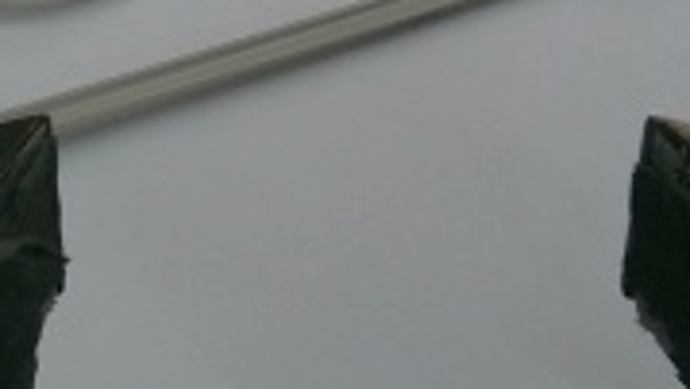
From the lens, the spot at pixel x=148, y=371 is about 21.3 centimeters away.
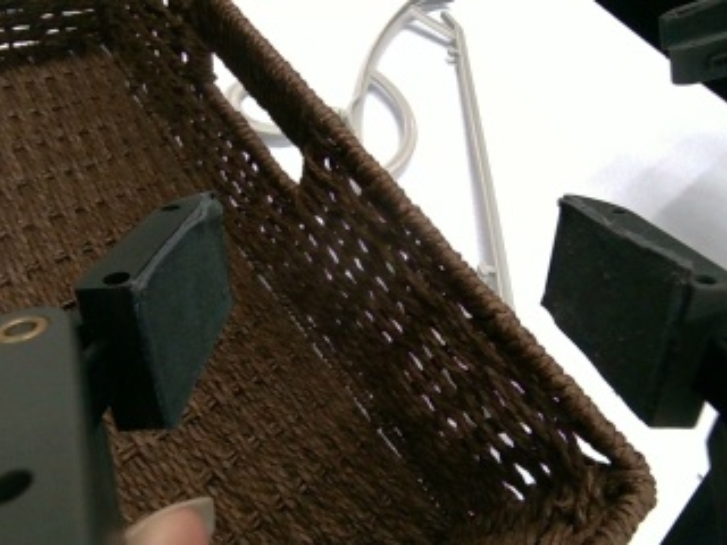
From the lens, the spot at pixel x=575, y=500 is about 13.4 centimeters away.
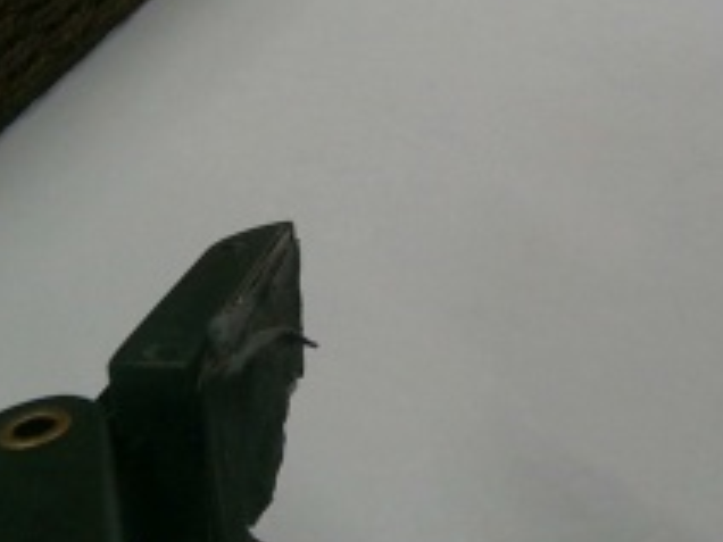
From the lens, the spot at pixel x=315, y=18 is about 30.2 centimeters away.
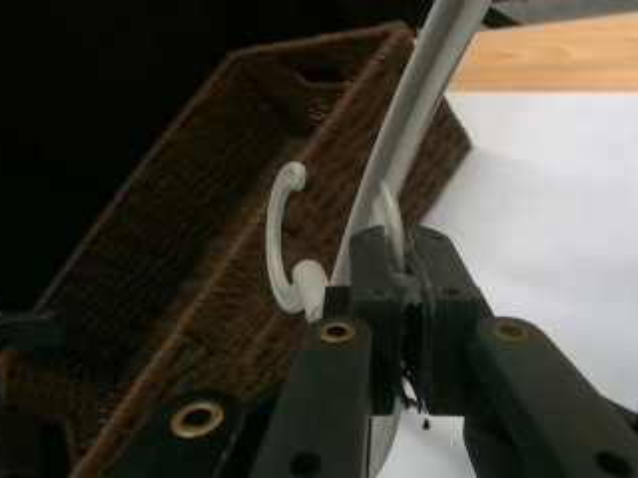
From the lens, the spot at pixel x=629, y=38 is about 30.2 centimeters away.
